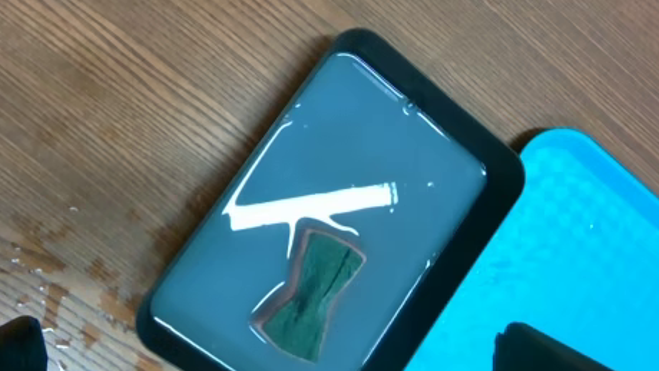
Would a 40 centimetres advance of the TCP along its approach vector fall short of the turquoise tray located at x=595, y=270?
No
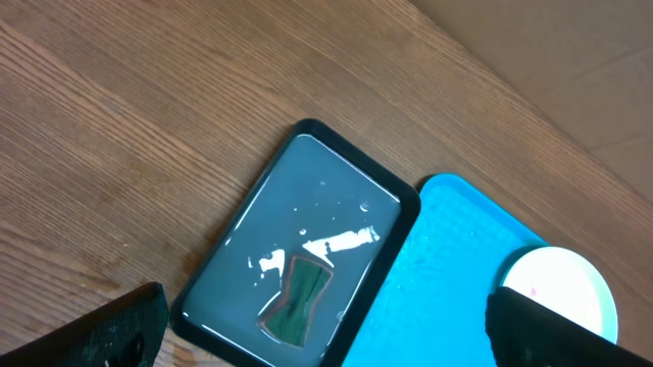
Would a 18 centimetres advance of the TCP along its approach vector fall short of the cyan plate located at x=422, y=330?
Yes
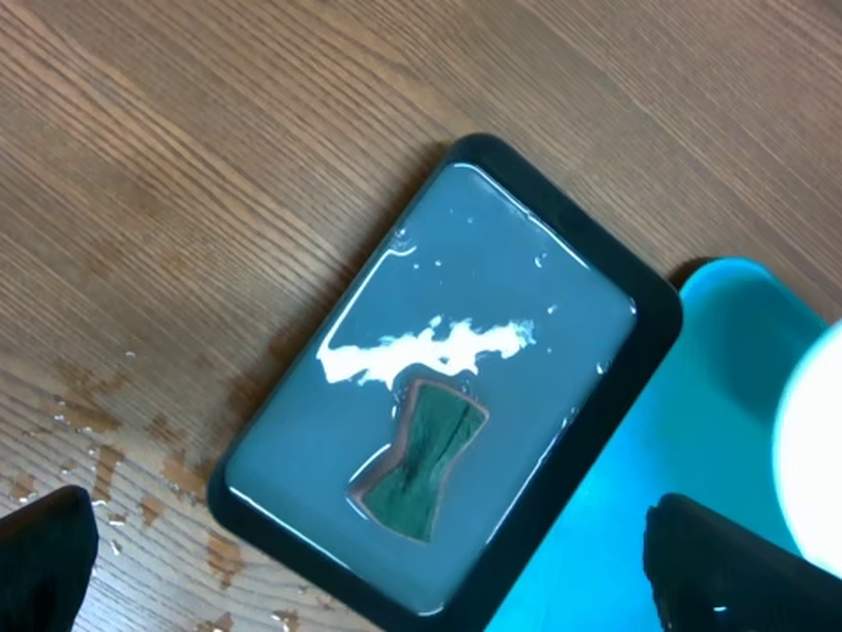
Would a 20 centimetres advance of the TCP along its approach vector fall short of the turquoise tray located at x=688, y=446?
Yes
